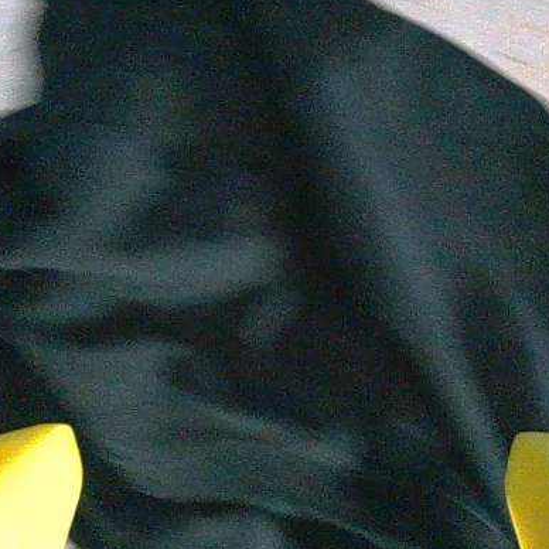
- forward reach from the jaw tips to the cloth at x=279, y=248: 11.8 centimetres
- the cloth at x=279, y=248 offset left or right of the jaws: left 0.5 centimetres
